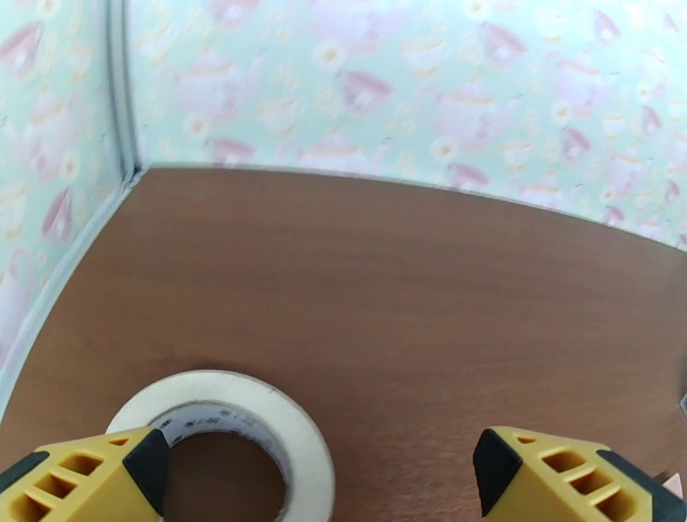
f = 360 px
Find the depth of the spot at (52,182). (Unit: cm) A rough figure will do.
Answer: about 28 centimeters
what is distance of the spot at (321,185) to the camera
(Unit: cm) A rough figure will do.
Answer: about 38 centimeters
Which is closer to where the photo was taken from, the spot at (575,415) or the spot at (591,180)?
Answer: the spot at (575,415)
